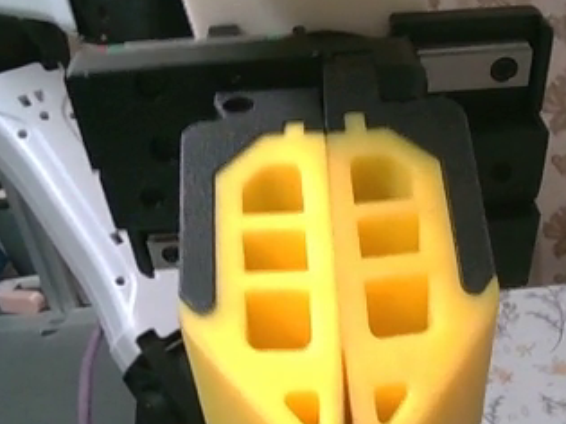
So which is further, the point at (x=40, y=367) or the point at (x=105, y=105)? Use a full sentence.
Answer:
When the point at (x=40, y=367) and the point at (x=105, y=105) are compared by camera distance, the farther is the point at (x=40, y=367).
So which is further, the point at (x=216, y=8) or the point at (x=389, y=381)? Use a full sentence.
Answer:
When the point at (x=216, y=8) and the point at (x=389, y=381) are compared by camera distance, the farther is the point at (x=216, y=8).
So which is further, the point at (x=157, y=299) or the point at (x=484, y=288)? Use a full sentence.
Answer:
When the point at (x=157, y=299) and the point at (x=484, y=288) are compared by camera distance, the farther is the point at (x=157, y=299).
